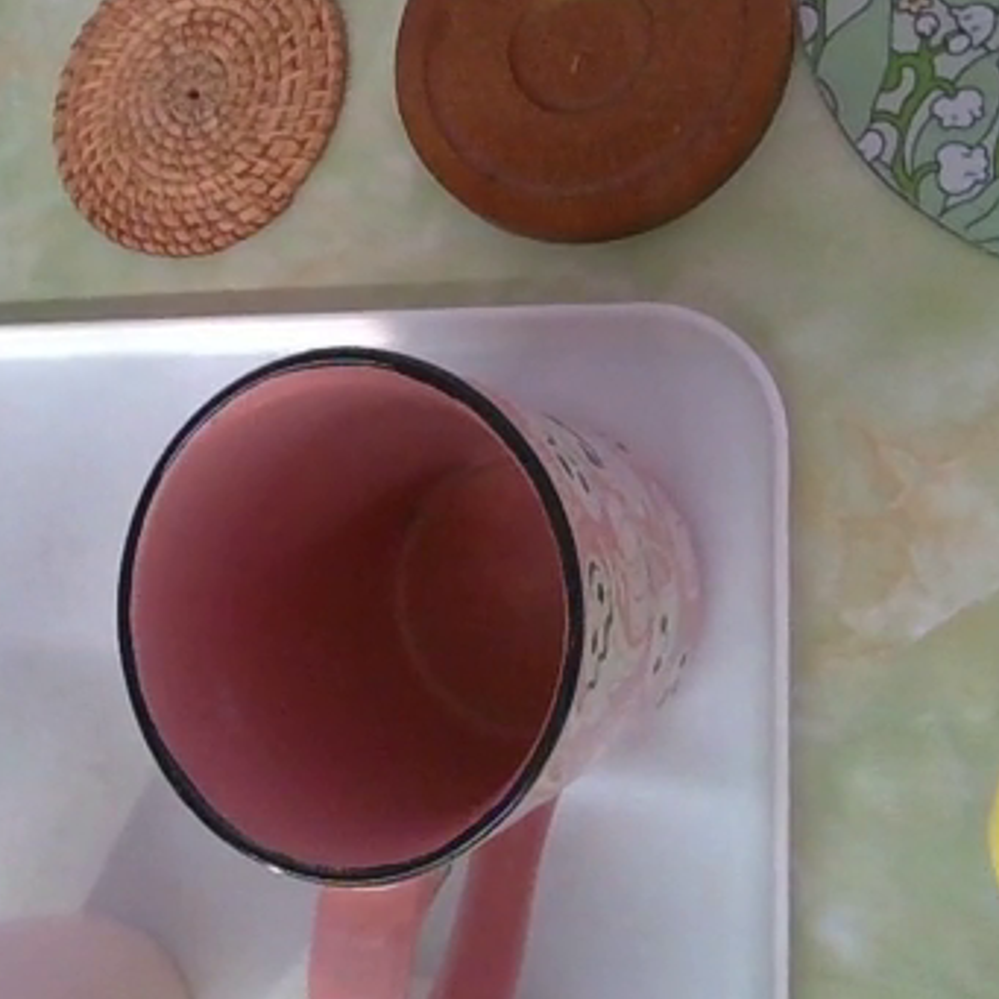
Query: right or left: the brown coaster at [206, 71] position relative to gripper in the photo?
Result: Left
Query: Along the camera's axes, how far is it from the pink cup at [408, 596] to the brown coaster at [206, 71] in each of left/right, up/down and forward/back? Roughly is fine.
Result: Left 6 centimeters / up 15 centimeters / forward 6 centimeters
